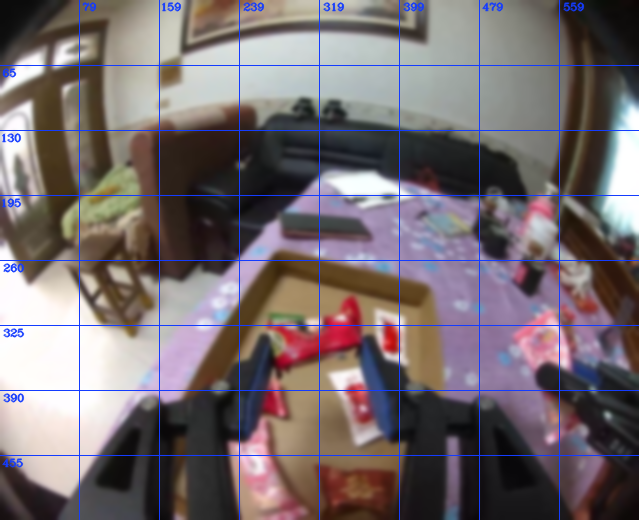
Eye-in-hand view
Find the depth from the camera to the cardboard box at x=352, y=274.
30.3 centimetres

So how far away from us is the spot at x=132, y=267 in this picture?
101.0 centimetres

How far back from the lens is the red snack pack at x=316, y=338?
11.2 centimetres

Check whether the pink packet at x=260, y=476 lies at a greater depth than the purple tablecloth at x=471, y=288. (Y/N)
N

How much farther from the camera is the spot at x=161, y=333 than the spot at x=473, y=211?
51.4 centimetres

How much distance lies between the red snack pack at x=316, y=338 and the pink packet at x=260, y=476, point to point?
12.7 centimetres

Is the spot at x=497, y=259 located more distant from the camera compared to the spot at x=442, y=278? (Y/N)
Y

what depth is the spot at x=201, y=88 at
143.5 centimetres

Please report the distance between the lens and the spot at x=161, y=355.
21.9 centimetres

